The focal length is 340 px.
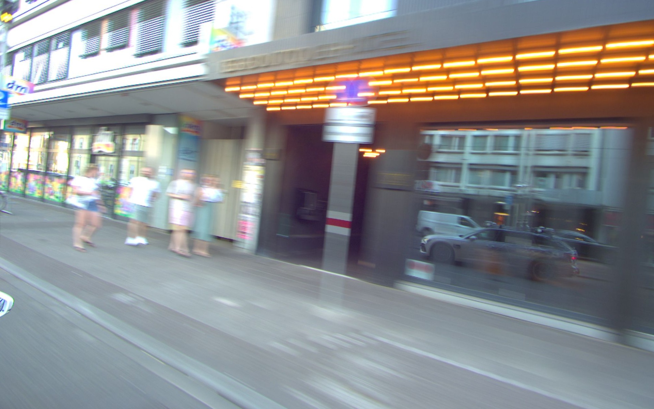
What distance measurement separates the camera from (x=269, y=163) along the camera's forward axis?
25.9ft

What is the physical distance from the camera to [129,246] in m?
7.72

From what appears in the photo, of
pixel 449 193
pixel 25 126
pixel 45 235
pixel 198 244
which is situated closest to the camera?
pixel 449 193

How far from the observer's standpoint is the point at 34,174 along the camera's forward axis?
57.9 ft

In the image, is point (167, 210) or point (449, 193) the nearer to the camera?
point (449, 193)

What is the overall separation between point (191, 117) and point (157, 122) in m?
1.08

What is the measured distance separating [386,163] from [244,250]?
4137mm

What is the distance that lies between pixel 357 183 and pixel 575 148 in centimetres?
704

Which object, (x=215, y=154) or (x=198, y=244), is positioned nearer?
(x=198, y=244)

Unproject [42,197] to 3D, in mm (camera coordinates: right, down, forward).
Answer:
(-12339, -681, 14521)

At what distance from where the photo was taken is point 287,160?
7976 millimetres

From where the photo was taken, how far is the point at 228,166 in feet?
32.4

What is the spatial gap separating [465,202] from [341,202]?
16.7 ft

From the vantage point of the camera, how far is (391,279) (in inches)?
248

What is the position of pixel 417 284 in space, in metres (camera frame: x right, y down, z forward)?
(1.63, 1.24, 6.15)

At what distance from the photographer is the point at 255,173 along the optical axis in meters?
8.20

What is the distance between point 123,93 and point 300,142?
461cm

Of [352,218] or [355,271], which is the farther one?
[352,218]

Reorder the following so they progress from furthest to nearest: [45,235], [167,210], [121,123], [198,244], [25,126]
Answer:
[25,126] > [121,123] > [167,210] > [45,235] > [198,244]

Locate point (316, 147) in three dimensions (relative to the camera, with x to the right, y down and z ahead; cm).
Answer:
(-32, -175, 925)

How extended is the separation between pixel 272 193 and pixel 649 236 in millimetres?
6545

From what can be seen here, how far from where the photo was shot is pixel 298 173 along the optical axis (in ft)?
28.4

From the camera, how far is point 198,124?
10425 millimetres
